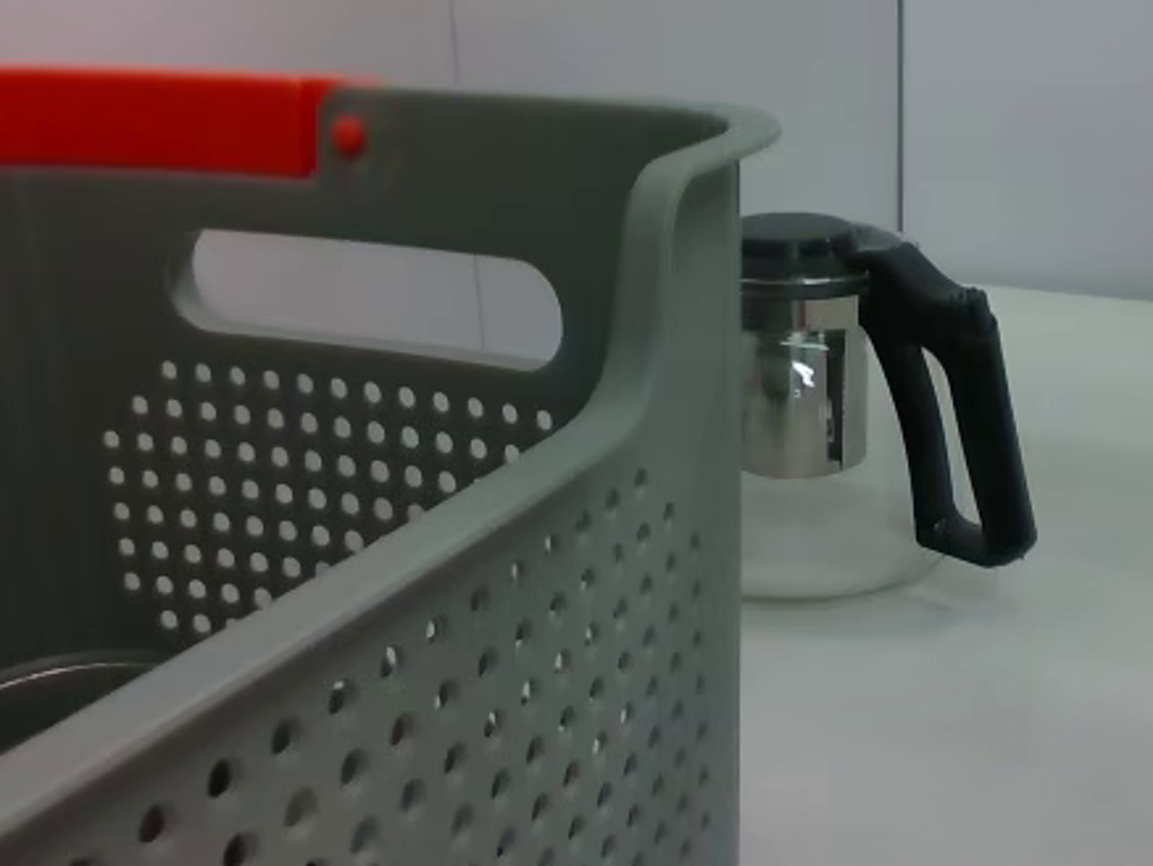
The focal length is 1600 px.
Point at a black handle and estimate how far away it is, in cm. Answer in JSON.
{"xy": [917, 314], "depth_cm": 50.2}
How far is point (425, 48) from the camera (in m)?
0.577
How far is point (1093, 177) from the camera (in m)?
0.890
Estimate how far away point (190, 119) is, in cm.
38.2
